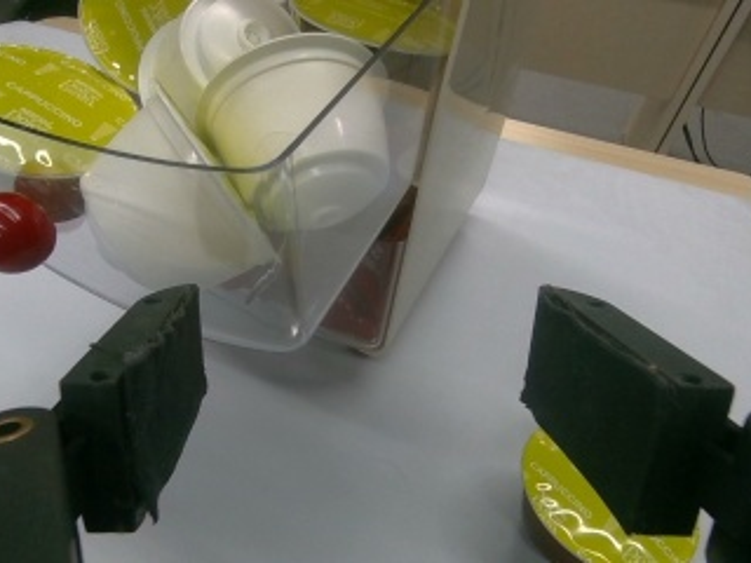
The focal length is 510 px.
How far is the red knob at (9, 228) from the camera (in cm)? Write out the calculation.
Physical size ≈ 1.7 cm
Edges: (9, 193), (9, 273)
Size in the image = 273 - 193 = 80 px
Depth = focal length · physical size / size in the image = 510 · 1.7 / 80 = 10.8 cm
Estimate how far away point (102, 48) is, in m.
0.154
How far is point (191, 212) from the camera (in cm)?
11.0
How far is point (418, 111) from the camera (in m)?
0.145
